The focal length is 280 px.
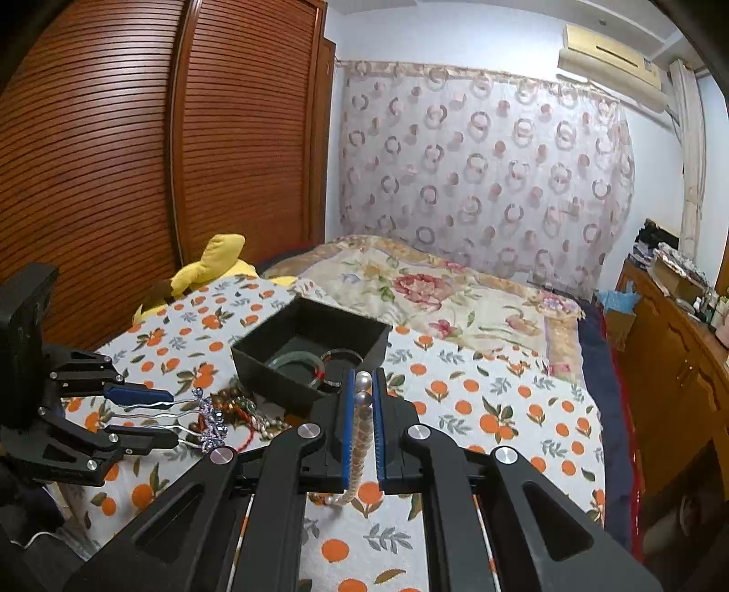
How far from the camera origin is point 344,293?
106.3 centimetres

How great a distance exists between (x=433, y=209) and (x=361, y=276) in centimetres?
113.1

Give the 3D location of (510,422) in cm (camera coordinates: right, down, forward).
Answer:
(16.6, 12.9, 26.6)

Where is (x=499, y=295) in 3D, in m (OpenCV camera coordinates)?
(0.616, -0.055, 1.164)

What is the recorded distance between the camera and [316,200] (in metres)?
1.54

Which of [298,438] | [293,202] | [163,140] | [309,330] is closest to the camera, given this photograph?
[298,438]

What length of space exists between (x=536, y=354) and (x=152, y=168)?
126.1cm

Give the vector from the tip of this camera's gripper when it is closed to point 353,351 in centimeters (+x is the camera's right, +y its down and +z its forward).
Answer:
(-1.3, 1.8, 22.0)

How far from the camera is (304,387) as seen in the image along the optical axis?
0.766ft

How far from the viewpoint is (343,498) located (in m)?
0.18

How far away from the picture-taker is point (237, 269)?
721 mm

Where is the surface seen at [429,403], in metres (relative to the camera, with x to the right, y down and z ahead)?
(0.074, 0.106, 0.293)

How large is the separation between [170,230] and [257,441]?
87.3 centimetres

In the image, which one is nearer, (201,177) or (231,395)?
(231,395)

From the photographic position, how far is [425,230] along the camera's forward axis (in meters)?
2.09

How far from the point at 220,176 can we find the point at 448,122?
1.62 metres

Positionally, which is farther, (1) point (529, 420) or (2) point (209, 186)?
(2) point (209, 186)

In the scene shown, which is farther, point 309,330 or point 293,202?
point 293,202

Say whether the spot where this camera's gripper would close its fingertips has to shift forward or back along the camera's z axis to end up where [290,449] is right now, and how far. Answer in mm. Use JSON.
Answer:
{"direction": "back", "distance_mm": 60}

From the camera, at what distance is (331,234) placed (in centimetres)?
245.6

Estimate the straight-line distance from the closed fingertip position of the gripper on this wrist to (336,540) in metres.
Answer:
0.15

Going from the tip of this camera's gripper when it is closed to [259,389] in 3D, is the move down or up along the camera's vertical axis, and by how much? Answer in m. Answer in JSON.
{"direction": "down", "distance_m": 0.050}

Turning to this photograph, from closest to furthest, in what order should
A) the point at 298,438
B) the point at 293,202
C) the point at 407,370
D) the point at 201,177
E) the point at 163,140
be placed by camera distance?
the point at 298,438 < the point at 407,370 < the point at 163,140 < the point at 201,177 < the point at 293,202

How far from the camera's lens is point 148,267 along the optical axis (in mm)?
737

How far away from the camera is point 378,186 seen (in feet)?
6.88

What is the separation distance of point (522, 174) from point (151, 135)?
2061mm

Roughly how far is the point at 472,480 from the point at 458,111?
7.142ft
